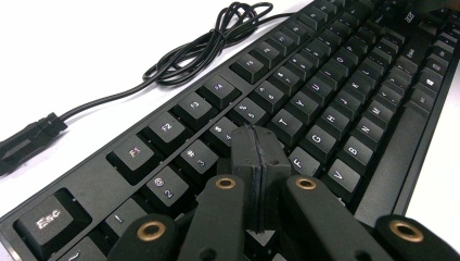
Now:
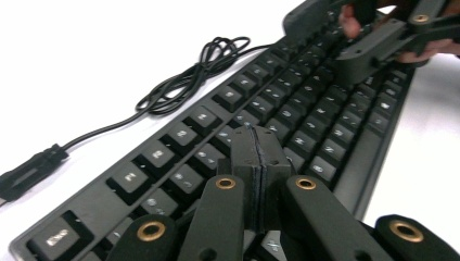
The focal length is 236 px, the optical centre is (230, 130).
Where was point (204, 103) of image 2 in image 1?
[221, 73]
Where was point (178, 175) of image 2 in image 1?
[189, 152]
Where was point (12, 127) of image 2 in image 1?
[6, 94]
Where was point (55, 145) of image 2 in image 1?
[52, 114]
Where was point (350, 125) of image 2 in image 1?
[390, 103]
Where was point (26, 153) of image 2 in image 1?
[21, 123]
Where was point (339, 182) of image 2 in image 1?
[377, 167]
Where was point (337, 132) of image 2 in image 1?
[375, 110]
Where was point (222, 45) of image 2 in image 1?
[241, 11]
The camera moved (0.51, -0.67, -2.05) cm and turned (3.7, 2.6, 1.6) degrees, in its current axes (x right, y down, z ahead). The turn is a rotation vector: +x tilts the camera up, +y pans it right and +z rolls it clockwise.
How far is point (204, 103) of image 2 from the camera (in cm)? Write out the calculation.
Match in image 1: (221, 73)
Lens distortion: small
Without the rotation = (221, 73) rotated by (-3.7, -2.6, -1.6) degrees = (209, 89)
Shift in y = 89 - 103 = -14 px
Pixels from centre = 89 - 130 = -41 px
Depth = (focal length * move down - pixels from centre * move ahead) / shift = (236 * (-0.67) - (-41) * (-2.05)) / (-14) = (-158.12 - 84.05) / (-14) = -242.17 / (-14) = 17.3 cm
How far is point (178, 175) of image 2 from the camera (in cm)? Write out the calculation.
Match in image 1: (189, 152)
Lens distortion: small
Without the rotation = (189, 152) rotated by (-3.7, -2.6, -1.6) degrees = (178, 169)
Shift in y = 169 - 175 = -6 px, too small to triangulate
Estimated depth ≈ 12.8 cm
